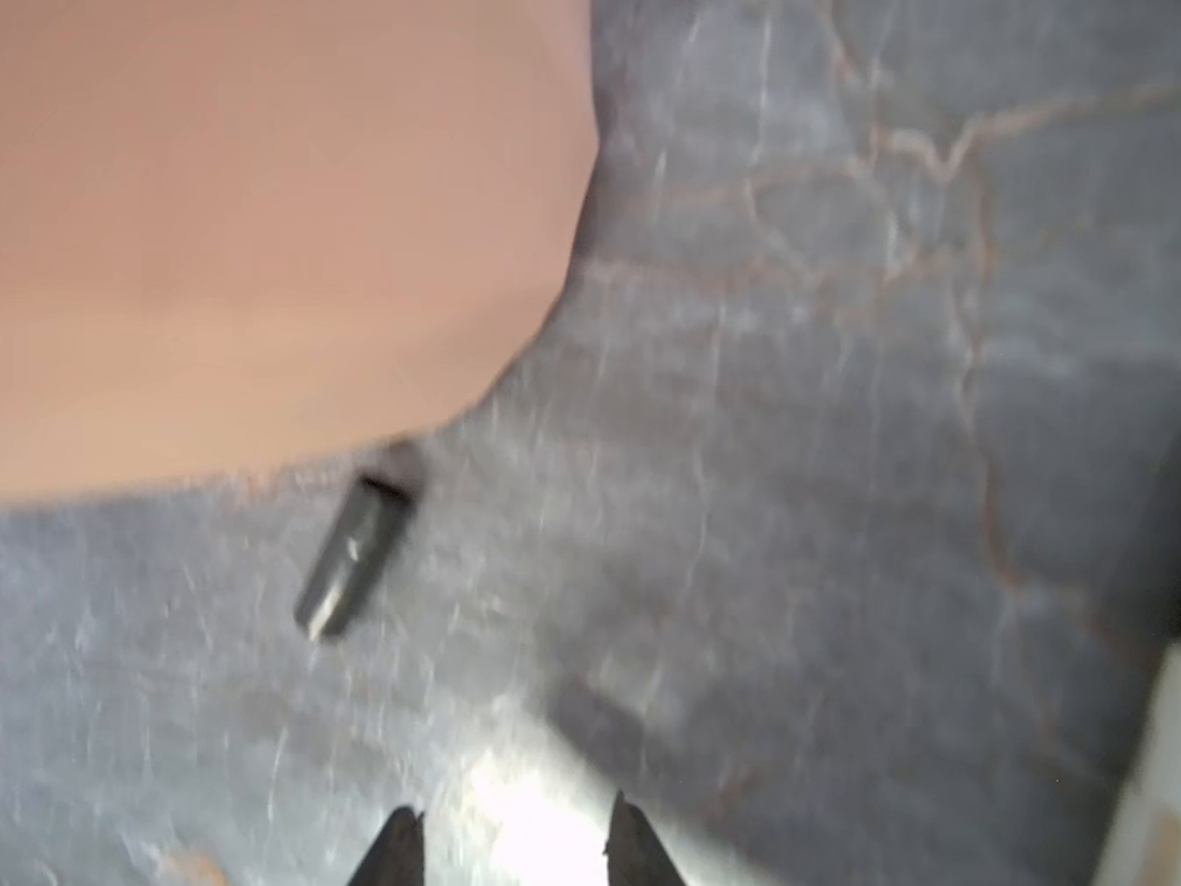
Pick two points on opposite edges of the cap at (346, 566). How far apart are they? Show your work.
Physical span: about 3.9 cm
Opposite edges: (311, 638), (389, 483)
Apparent span = sqrt((389 - 311)^2 + (638 - 483)^2) = 174 px
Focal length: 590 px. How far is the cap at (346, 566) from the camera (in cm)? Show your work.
Distance = focal length * physical span / apparent span = 590 * 3.9 / 174 = 13.2 cm
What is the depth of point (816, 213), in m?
0.101
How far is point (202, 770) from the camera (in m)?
0.156
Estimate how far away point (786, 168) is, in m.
0.103
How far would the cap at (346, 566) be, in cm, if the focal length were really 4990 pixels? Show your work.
Distance = focal length * physical span / apparent span = 4990 * 3.9 / 174 = 111.8 cm
